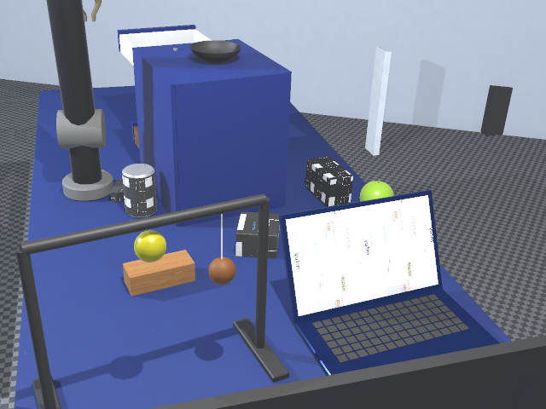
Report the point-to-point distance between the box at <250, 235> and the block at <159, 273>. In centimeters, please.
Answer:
21 centimetres
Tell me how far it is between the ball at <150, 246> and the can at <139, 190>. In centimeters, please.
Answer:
60 centimetres
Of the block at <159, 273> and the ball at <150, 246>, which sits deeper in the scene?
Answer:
the block
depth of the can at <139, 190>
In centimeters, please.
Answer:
147 centimetres
